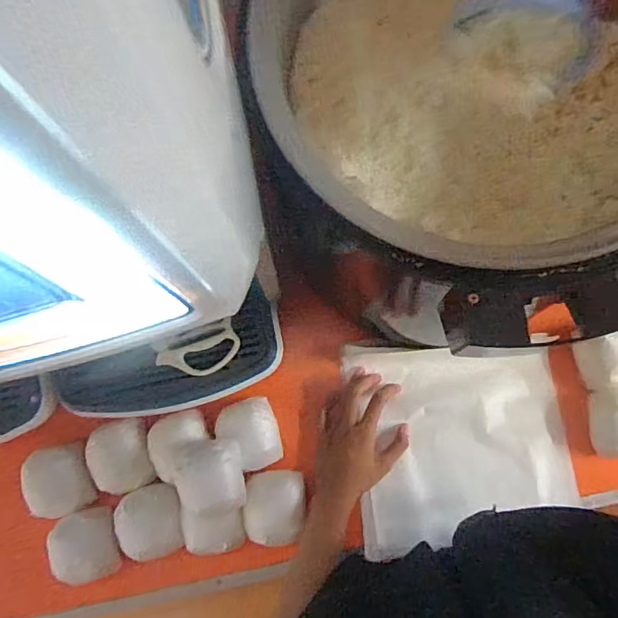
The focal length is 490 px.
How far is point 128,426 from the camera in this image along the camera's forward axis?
59.1 centimetres

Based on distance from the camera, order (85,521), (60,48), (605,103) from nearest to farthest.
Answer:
(60,48) < (605,103) < (85,521)

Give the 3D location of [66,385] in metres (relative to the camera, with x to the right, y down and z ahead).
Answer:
(-0.279, 0.090, 0.576)

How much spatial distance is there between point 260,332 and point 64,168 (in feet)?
1.552

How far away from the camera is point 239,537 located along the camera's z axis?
0.568m

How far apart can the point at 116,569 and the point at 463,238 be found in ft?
1.792

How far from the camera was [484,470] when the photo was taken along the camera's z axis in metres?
0.588

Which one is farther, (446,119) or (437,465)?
(437,465)

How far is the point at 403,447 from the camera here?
592 mm

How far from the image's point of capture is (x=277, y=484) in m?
0.568

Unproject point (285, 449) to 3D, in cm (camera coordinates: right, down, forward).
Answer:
(-3.0, 18.2, 62.2)

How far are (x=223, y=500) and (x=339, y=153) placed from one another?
1.247ft

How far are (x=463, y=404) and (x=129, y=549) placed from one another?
0.436 meters

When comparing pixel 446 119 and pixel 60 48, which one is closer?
pixel 60 48

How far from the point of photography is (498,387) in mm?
606

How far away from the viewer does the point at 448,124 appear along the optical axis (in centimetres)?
47.3

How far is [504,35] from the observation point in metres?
0.326

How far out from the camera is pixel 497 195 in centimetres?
45.9

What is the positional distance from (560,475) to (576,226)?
336 mm

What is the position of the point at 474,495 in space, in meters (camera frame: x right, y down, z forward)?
(0.204, 0.231, 0.579)

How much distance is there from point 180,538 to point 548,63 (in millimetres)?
584

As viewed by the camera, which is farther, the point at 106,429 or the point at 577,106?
the point at 106,429

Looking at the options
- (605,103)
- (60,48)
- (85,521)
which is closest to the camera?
(60,48)
